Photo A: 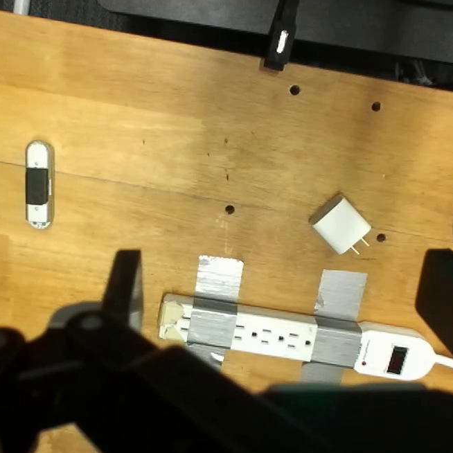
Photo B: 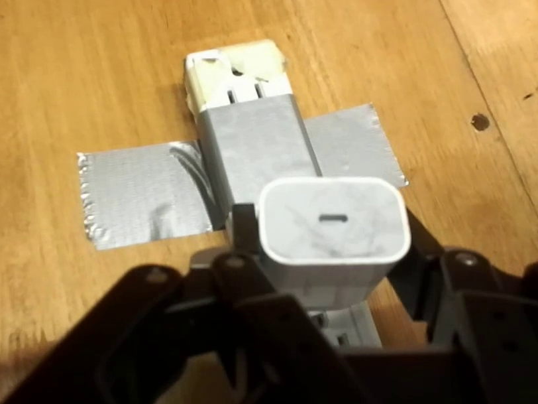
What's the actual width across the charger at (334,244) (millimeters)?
44
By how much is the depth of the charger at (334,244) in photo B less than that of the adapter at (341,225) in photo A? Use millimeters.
364
